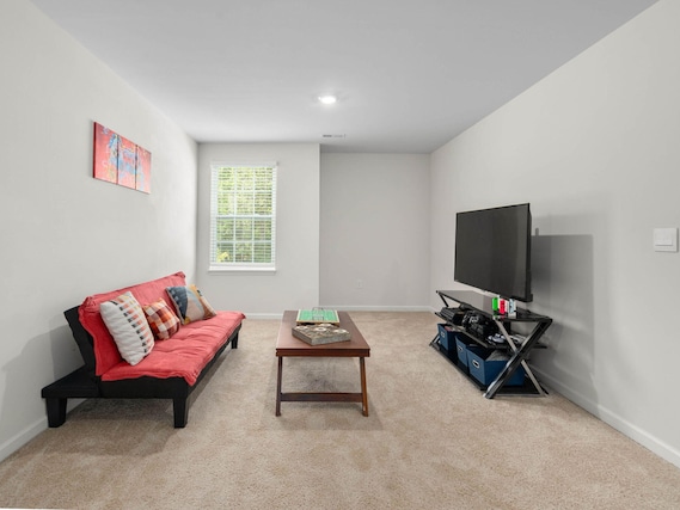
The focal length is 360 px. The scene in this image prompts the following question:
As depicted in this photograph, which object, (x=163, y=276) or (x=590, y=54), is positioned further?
(x=163, y=276)

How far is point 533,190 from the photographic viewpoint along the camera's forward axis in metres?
3.20

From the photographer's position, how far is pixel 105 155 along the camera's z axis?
8.96 ft

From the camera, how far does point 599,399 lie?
2.46 meters

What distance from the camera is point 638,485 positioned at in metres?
1.77

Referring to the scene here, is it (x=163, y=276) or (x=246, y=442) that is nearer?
(x=246, y=442)

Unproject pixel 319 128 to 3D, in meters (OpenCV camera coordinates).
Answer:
(-0.26, -1.56, 4.40)

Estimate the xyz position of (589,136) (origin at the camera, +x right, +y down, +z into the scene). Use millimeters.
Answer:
(1746, -829, 2560)

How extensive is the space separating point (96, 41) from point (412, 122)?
3.11 m

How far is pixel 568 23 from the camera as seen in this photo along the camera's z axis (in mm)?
2253

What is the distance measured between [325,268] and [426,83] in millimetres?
3346

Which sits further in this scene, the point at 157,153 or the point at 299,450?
the point at 157,153

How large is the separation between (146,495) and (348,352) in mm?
1279

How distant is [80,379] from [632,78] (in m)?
3.89

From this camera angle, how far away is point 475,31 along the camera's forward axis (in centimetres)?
235

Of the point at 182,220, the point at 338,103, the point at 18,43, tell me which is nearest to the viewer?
the point at 18,43

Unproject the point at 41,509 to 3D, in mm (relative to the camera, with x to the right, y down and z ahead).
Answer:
(-1268, 1079, 1481)

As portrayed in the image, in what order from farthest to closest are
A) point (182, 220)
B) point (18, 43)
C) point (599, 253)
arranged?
point (182, 220) > point (599, 253) > point (18, 43)

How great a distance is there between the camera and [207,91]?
3.25m

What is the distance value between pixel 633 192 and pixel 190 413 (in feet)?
10.3

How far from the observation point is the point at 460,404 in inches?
102

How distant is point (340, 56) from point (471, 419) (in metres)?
2.71

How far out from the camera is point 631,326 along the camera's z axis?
224 centimetres
